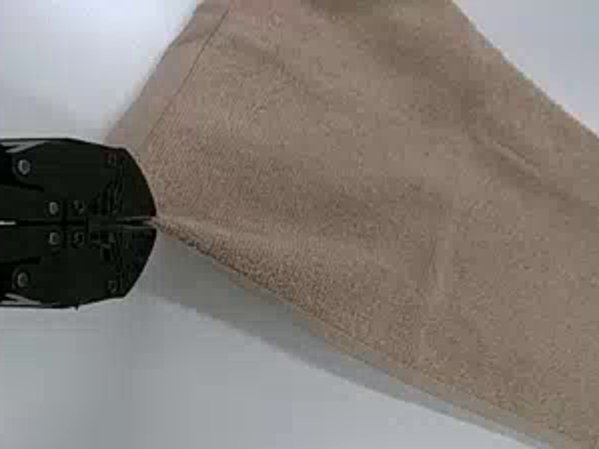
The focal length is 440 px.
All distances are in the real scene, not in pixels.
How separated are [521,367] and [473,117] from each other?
16.7cm

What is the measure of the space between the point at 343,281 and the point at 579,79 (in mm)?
295

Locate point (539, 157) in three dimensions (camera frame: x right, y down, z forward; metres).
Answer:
(0.172, -0.048, 0.308)

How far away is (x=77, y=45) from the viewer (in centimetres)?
22.6

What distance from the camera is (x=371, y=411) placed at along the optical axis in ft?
0.767

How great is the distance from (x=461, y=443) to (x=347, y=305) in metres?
0.106

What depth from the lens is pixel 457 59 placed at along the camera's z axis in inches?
11.56

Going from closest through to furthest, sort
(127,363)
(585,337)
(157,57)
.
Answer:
1. (127,363)
2. (157,57)
3. (585,337)

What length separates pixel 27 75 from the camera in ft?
0.699

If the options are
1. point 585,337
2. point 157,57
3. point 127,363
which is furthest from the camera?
point 585,337

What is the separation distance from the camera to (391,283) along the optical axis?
25.1cm

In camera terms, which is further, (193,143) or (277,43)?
(277,43)

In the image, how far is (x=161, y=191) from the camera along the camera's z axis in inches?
8.52

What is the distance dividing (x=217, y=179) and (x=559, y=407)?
0.829 ft

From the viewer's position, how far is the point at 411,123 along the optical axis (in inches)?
11.21

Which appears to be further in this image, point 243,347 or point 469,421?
point 469,421

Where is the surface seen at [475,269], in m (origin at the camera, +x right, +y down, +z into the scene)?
(0.113, 0.029, 0.277)

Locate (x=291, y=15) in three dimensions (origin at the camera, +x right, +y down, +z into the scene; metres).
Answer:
(-0.005, -0.130, 0.269)

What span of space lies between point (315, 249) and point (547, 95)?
0.819 ft

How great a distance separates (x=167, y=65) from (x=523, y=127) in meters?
0.243

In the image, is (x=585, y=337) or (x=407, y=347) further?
(x=585, y=337)

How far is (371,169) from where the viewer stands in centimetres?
26.2

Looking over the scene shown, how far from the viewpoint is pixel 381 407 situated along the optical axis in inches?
9.31
